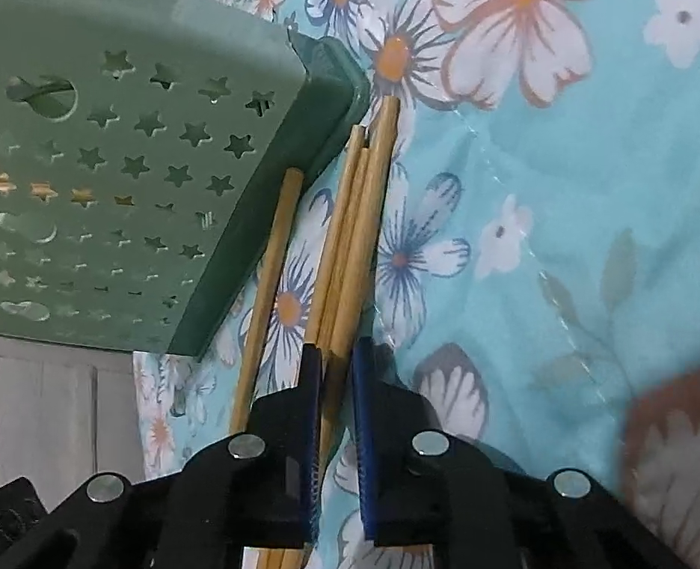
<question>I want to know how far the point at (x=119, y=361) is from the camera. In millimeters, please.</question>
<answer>Estimated at 1531 mm.</answer>
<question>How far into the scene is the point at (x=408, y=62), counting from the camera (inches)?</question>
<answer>Roughly 4.7 in from the viewpoint.</answer>
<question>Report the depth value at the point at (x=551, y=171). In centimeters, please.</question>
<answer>About 8.0 cm.</answer>
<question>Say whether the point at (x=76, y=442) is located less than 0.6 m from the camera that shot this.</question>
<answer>No.</answer>
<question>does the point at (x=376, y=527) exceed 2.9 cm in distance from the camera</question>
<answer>Yes.</answer>
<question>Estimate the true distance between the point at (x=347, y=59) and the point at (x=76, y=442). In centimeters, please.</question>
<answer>Roughly 164.0 cm in a straight line.</answer>
